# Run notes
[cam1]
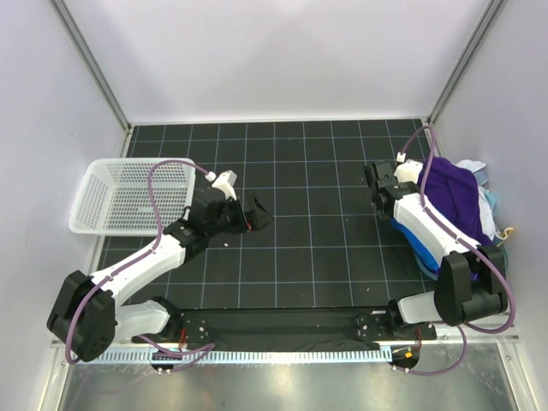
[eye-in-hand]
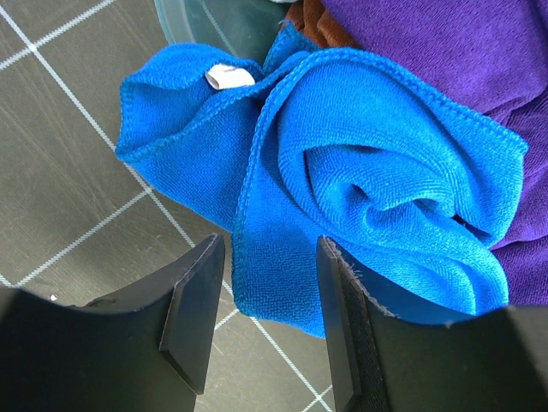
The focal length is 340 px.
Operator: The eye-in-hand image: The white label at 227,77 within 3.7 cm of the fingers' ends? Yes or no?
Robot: no
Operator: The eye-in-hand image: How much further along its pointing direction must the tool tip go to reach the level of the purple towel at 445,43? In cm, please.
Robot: around 7.3 cm
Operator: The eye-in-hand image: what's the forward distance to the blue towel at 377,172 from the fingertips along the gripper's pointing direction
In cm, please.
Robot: around 1.7 cm
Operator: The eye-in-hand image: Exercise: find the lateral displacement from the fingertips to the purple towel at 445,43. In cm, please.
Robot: right 8.1 cm
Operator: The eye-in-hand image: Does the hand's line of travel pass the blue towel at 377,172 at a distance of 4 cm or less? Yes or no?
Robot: no
